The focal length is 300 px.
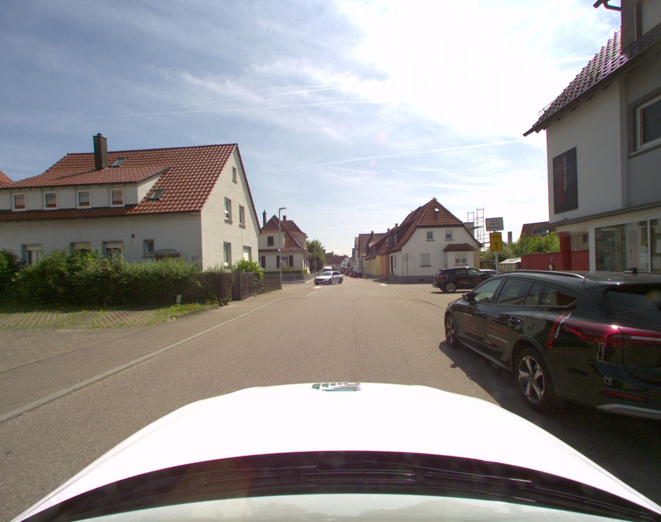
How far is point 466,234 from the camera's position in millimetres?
33445

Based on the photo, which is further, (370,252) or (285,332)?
(370,252)

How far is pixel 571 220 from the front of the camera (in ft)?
32.3

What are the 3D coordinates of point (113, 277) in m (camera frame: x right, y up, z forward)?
(-8.89, -0.70, 12.33)

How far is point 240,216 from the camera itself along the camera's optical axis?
21067 mm

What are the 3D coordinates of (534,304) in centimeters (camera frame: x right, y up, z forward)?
(239, -51, 348)

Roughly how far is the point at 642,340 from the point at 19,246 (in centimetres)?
2283

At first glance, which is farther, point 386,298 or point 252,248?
point 252,248

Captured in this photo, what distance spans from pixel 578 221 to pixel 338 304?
9.10 m

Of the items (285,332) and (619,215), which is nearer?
(285,332)

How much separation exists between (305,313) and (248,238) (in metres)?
12.6

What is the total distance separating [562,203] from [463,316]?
8.54 m

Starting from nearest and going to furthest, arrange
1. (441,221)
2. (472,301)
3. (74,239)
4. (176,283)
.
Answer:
(472,301) < (176,283) < (74,239) < (441,221)

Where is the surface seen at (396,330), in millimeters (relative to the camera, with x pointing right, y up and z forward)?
(1636, -1724, 7412)

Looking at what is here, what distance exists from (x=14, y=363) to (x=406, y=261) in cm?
3162

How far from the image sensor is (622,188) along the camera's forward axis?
8.51 m

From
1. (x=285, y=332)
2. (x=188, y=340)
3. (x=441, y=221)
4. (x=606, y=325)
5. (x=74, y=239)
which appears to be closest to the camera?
(x=606, y=325)

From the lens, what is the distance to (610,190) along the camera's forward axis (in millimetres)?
8797

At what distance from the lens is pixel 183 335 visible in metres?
7.20

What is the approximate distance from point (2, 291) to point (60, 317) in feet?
19.2

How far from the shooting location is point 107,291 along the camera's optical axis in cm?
1214

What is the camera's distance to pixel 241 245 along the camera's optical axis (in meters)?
20.3

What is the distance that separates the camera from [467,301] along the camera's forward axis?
208 inches
